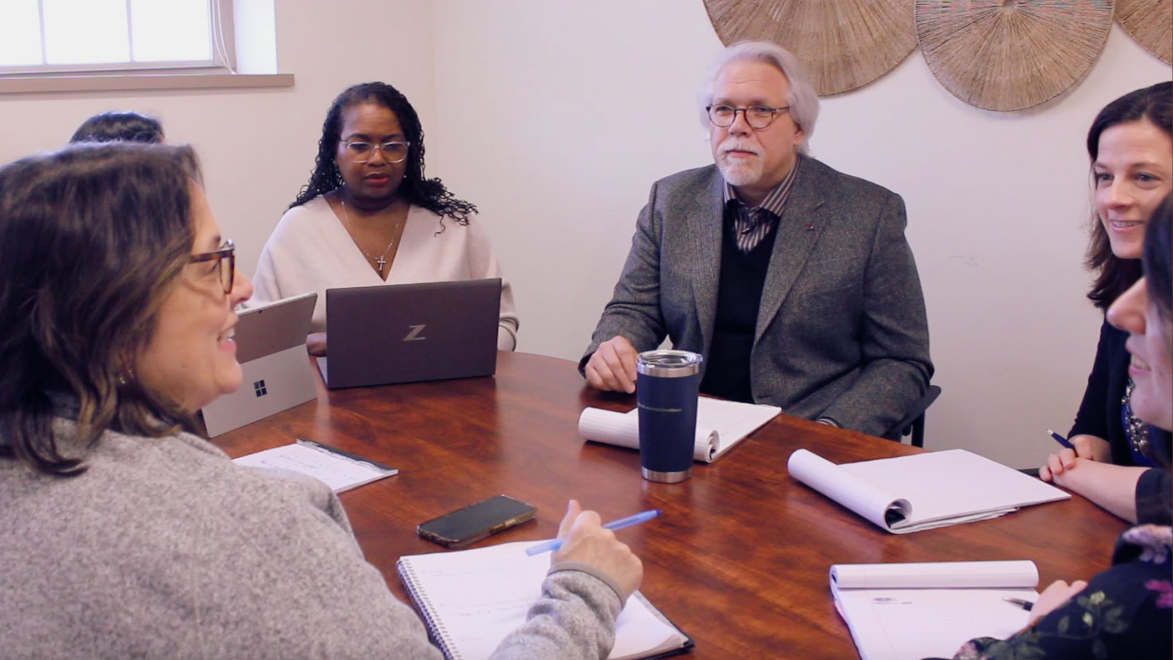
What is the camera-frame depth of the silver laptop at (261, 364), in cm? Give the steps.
Edge pixels: (315, 294), (208, 436)
Actual span across the line of sight: about 32.2 cm
Apparent span = sqrt((315 - 208)^2 + (436 - 294)^2) = 178 px
Focal length: about 1030 px
Distance from the camera = focal length * actual span / apparent span = 1030 * 32.2 / 178 = 186.3 cm
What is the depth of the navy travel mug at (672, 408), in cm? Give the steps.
Edge pixels: (670, 350), (664, 483)
Actual span across the line of sight: about 19.4 cm
Apparent span = sqrt((670 - 664)^2 + (483 - 350)^2) = 133 px
Distance from the camera = focal length * actual span / apparent span = 1030 * 19.4 / 133 = 150.2 cm
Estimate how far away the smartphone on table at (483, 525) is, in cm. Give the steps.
Edge pixels: (427, 540), (529, 503)
Actual span across the line of sight: about 14.3 cm
Apparent span = sqrt((529 - 427)^2 + (540 - 503)^2) = 109 px
Distance from the camera = focal length * actual span / apparent span = 1030 * 14.3 / 109 = 135.1 cm
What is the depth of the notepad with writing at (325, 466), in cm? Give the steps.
Edge pixels: (234, 459), (397, 473)
Actual span across the line of sight: about 25.3 cm
Apparent span = sqrt((397 - 234)^2 + (473 - 459)^2) = 164 px
Distance from the camera = focal length * actual span / apparent span = 1030 * 25.3 / 164 = 158.9 cm
